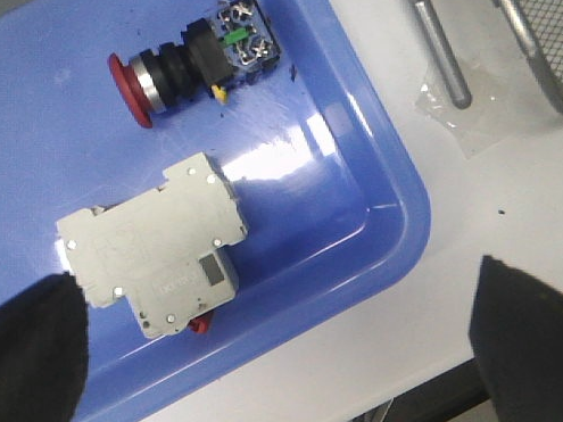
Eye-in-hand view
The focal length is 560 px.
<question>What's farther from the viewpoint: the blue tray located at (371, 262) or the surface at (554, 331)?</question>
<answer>the blue tray located at (371, 262)</answer>
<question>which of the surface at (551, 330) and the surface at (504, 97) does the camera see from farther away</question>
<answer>the surface at (504, 97)</answer>
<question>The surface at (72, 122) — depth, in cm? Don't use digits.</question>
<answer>twenty-eight centimetres</answer>
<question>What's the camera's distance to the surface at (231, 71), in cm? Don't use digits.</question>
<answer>twenty-five centimetres</answer>
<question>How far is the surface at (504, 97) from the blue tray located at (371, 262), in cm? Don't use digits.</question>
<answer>twelve centimetres</answer>
